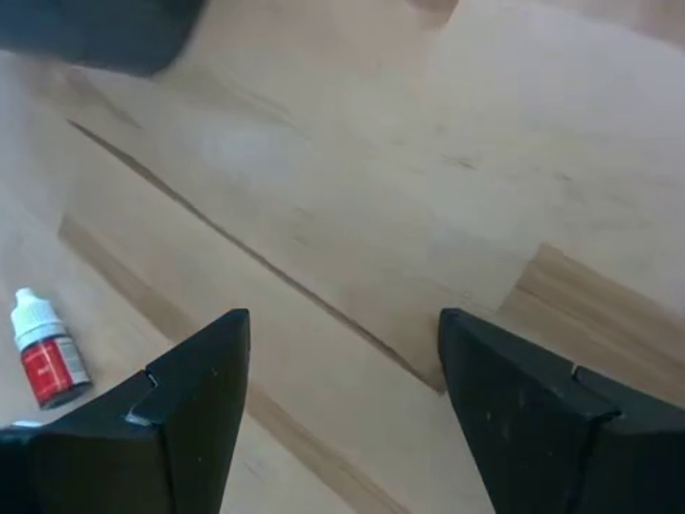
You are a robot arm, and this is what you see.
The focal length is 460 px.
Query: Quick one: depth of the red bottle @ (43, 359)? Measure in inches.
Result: The red bottle @ (43, 359) sits about 6.5 in away.
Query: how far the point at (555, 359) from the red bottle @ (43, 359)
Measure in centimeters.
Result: approx 17.2 cm
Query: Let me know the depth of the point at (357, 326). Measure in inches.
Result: It's roughly 4.9 in from the lens.
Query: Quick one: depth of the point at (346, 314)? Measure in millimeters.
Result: Somewhere near 126 mm.
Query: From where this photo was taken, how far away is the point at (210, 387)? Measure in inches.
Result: 2.8 in or so.
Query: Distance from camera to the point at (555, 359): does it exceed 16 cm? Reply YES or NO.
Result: NO
